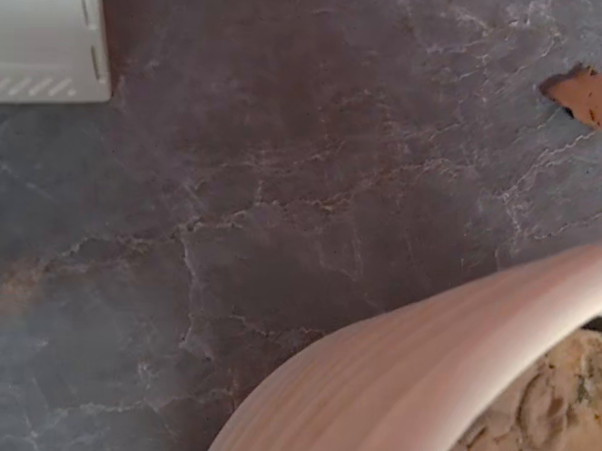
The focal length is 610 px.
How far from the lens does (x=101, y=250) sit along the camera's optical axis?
238 millimetres

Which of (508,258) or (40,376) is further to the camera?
(508,258)

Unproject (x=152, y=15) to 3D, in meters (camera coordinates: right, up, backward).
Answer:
(-0.057, 0.073, -0.261)

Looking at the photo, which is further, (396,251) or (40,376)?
(396,251)

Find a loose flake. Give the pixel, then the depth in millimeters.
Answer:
(580,95), 301 millimeters

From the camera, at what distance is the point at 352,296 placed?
0.26 m

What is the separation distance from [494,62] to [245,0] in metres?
0.12

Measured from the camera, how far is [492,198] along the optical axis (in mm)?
282

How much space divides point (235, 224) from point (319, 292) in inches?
1.67

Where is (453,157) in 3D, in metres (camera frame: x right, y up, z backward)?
(0.069, 0.027, -0.281)

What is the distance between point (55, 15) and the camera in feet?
0.64

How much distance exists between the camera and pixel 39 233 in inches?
9.22

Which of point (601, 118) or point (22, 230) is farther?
point (601, 118)

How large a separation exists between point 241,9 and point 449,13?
9.4 cm

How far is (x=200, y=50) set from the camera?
10.35 inches

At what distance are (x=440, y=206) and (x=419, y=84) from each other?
2.01 inches

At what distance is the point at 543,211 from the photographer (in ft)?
0.94

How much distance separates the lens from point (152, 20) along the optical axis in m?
0.26
